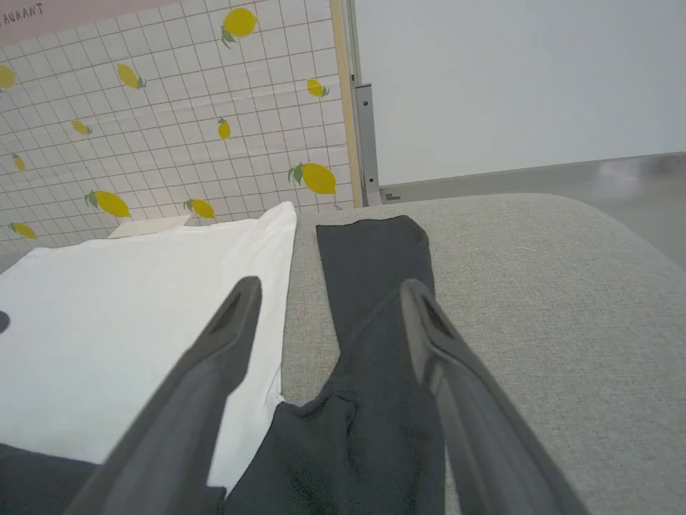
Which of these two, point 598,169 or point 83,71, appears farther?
point 598,169

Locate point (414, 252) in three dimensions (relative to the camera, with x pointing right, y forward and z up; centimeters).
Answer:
(6.1, 30.7, 0.4)

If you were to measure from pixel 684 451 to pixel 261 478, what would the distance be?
22.2 centimetres

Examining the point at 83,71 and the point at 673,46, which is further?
the point at 673,46

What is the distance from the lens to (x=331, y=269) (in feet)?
1.019

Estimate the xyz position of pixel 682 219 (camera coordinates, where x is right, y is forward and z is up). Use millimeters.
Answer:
(841, 898, 95)

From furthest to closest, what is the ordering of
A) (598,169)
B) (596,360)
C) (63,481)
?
1. (598,169)
2. (596,360)
3. (63,481)

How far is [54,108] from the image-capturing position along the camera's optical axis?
0.748 meters

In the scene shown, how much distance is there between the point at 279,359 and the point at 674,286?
0.310 metres

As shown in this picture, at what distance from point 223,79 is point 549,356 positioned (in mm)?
754

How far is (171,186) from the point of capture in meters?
0.865

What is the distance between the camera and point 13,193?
0.879 meters

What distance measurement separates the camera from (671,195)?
98.8 cm

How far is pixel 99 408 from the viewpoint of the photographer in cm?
21.8

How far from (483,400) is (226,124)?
0.824m

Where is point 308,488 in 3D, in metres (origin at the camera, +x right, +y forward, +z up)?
(-0.017, 0.169, -0.112)

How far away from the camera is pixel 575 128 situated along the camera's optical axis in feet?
3.044

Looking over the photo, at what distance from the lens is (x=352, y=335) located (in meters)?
0.241

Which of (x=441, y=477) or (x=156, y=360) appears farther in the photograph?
(x=156, y=360)

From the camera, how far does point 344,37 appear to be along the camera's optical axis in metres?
0.677

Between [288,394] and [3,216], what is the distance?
47.05 inches

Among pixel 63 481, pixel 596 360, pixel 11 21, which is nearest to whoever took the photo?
pixel 63 481

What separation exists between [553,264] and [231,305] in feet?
0.980
